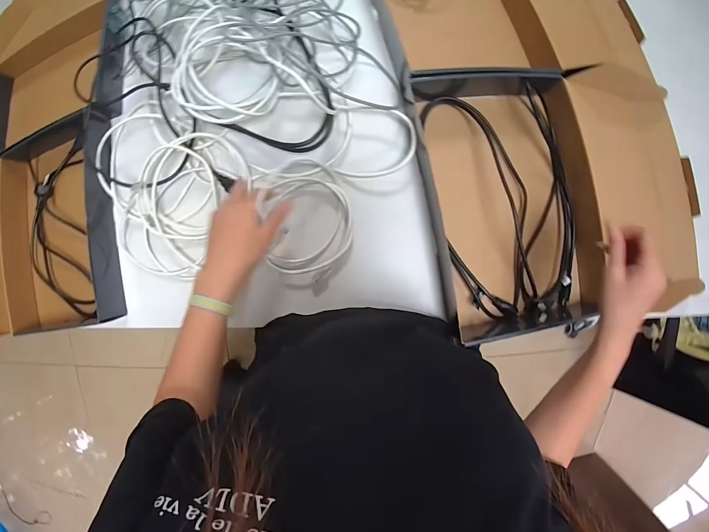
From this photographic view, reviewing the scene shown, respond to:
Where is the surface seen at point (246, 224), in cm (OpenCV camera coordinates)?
(-12.0, -4.7, 40.4)

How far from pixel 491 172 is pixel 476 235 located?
94 millimetres

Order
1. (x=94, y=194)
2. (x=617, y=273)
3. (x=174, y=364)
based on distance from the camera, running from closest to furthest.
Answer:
1. (x=617, y=273)
2. (x=174, y=364)
3. (x=94, y=194)

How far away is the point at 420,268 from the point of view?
1.669 ft

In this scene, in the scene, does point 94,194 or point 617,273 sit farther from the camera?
point 94,194

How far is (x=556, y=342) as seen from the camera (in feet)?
3.758

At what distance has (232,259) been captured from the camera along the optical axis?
1.257ft

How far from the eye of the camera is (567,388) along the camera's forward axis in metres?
0.320

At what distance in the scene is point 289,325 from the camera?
0.460m

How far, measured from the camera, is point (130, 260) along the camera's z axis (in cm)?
50.5

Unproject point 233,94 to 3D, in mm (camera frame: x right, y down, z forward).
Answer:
(-174, -265, 503)

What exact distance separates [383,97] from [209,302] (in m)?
0.367

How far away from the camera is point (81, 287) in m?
0.506

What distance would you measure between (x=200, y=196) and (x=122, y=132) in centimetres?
20.4

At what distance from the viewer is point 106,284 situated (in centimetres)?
50.2

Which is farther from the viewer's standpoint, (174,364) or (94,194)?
(94,194)

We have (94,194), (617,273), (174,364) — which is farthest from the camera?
(94,194)

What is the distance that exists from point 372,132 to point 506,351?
3.049 ft

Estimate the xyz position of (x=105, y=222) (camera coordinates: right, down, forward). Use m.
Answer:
(-0.393, -0.082, 0.498)

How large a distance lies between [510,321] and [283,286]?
0.329 metres

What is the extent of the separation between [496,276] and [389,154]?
0.753ft

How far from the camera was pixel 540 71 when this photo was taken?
0.432 metres

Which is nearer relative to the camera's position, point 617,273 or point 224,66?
point 617,273
